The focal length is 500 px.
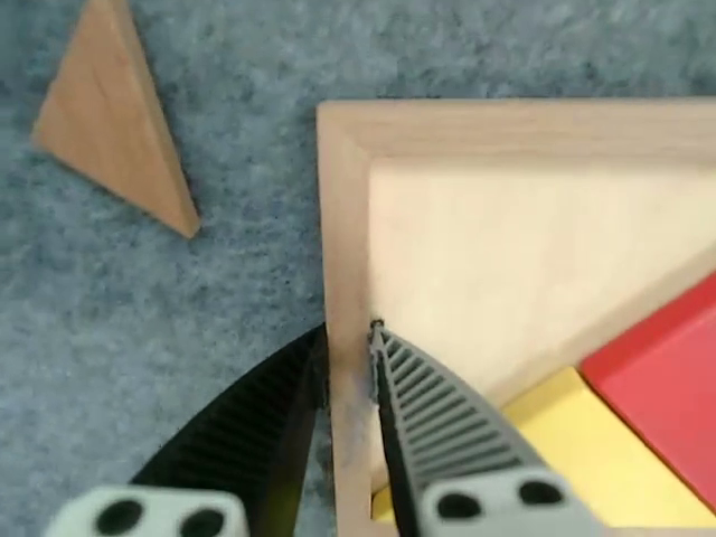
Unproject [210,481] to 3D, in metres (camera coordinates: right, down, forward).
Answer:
(-0.023, 0.034, 0.081)

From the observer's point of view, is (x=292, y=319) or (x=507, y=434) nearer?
(x=507, y=434)

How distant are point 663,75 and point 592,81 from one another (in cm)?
1.3

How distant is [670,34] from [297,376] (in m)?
0.096

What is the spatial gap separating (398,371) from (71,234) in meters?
0.076

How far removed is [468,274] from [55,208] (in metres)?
0.091

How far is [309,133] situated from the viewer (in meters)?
0.098

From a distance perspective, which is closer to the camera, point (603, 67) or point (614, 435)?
point (603, 67)

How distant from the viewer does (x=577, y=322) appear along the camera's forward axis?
122 mm

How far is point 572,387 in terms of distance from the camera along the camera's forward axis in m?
0.123

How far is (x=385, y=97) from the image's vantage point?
95 mm

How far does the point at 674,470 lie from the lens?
0.419 feet

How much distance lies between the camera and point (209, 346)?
0.121 m

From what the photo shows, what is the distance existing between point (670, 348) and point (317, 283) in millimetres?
79

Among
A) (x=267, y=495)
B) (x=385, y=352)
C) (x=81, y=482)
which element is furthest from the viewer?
(x=81, y=482)

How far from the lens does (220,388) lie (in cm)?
12.7

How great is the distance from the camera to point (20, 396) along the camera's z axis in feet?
0.427

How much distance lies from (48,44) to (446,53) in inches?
2.85

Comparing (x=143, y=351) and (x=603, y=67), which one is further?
(x=143, y=351)

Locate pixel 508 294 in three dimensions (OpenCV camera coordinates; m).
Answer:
(0.036, 0.006, 0.120)

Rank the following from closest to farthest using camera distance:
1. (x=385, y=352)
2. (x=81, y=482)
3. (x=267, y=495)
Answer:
1. (x=267, y=495)
2. (x=385, y=352)
3. (x=81, y=482)

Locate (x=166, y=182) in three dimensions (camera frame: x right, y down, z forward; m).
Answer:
(-0.036, -0.016, 0.096)

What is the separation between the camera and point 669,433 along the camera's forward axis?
0.121 m
